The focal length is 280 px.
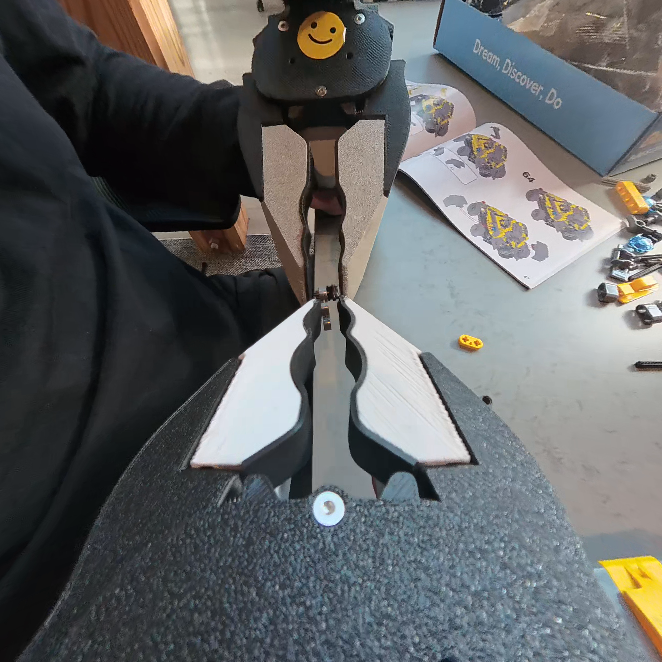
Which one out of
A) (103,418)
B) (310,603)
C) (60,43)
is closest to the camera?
(310,603)

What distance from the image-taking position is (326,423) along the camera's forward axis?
0.177m

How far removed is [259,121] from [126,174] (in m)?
0.222

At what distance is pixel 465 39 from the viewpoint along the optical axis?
13.87 inches

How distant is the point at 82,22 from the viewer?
0.564 metres

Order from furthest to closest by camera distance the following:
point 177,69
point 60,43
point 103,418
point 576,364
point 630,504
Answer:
point 177,69
point 60,43
point 576,364
point 630,504
point 103,418

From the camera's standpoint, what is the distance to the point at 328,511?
0.177 feet

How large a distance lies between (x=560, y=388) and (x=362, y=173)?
18.3cm

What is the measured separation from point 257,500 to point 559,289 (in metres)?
0.259

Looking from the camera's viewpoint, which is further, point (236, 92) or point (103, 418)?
point (236, 92)

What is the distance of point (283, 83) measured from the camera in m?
0.147

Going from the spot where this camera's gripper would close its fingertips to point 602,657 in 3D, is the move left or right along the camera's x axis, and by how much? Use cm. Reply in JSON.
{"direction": "right", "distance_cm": 3.7}

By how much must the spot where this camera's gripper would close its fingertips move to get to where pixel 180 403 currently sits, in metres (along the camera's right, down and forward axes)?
(-0.091, 0.058, 0.015)

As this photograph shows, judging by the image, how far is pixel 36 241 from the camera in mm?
138

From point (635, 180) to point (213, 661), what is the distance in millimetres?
434

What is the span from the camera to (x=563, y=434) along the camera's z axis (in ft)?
0.555

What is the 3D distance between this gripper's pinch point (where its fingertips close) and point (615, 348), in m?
0.204

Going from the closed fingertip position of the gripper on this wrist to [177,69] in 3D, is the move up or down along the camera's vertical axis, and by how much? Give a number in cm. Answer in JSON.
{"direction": "up", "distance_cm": 62.5}

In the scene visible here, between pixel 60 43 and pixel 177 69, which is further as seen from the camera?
pixel 177 69

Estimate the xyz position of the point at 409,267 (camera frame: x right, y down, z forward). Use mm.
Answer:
(65, -53, 231)

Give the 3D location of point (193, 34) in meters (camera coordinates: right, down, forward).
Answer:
(-1.097, -2.374, 2.222)

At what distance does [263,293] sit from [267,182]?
20.1 cm

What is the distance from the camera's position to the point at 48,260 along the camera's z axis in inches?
5.49

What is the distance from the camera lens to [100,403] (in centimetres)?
13.0

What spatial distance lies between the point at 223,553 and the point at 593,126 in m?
0.416

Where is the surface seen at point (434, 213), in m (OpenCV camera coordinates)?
(0.096, -0.110, 0.259)

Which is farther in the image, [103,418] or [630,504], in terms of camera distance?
[630,504]
